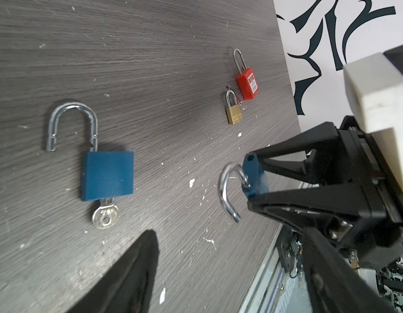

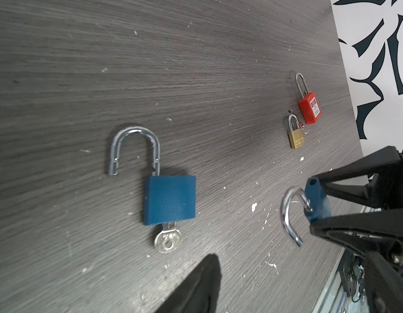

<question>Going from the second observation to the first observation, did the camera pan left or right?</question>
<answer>right</answer>
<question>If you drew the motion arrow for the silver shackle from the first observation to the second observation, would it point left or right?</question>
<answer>right</answer>
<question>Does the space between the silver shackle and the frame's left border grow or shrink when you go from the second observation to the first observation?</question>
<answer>shrink</answer>
